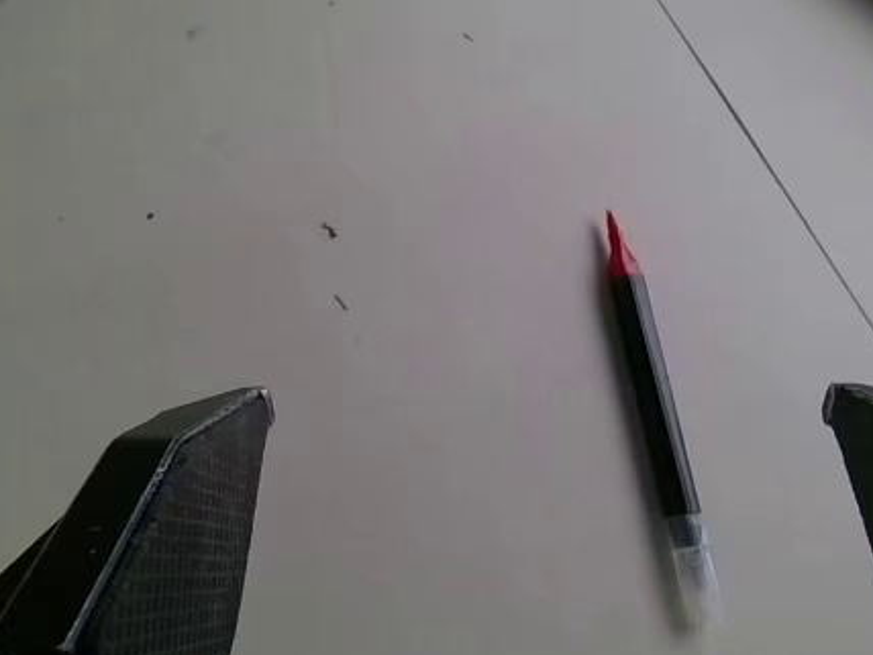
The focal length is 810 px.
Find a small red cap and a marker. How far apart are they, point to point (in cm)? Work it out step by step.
Small red cap: at (625, 264), depth ≈ 26.6 cm
Marker: at (692, 556), depth ≈ 24.4 cm
Offset across the image ≈ 9.3 cm
Depth offset = 26.6 - 24.4 = 2.2 cm
Distance = √(offset across the image² + depth offset²) = √(9.3² + 2.2²) = 9.6 cm
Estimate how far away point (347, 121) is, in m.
0.268
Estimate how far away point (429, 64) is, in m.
0.289
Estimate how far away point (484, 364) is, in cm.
25.2
